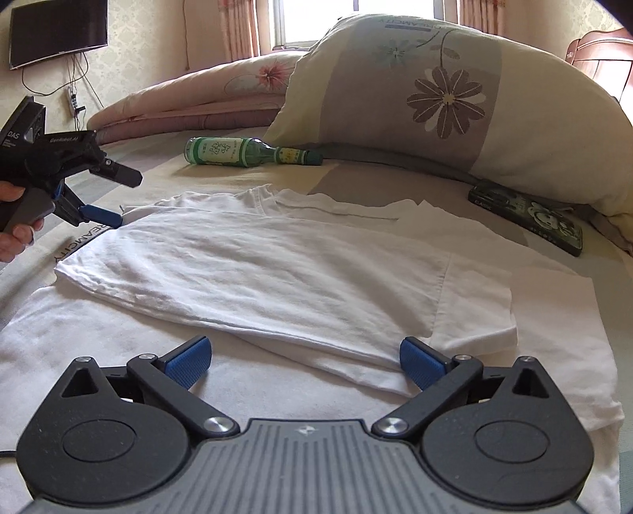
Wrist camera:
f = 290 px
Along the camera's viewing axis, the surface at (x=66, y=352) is 6.0 in out.
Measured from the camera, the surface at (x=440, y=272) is 7.7 in away.
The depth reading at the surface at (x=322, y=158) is 16.8 in.
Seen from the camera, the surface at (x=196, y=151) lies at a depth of 17.6 in.
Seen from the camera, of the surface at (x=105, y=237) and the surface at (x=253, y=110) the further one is the surface at (x=253, y=110).
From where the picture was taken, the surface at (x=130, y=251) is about 9.6 in away.
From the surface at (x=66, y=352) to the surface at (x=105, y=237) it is 6.5 in.
